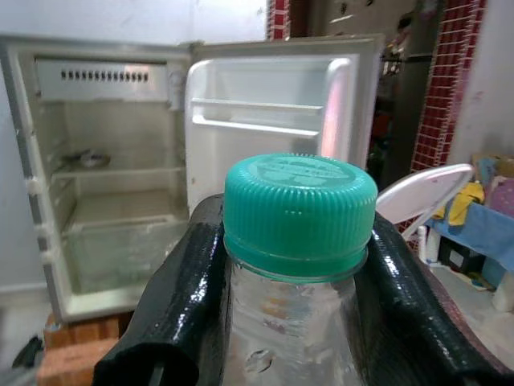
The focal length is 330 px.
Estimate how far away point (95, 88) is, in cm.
86.8
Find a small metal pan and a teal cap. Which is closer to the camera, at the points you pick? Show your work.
Small metal pan: at (87, 159), depth ~ 96.0 cm
Teal cap: at (299, 211), depth ~ 5.9 cm
Comparison: 5.9 < 96.0
Closer: teal cap
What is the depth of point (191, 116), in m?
0.73
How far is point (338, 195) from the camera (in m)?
0.06
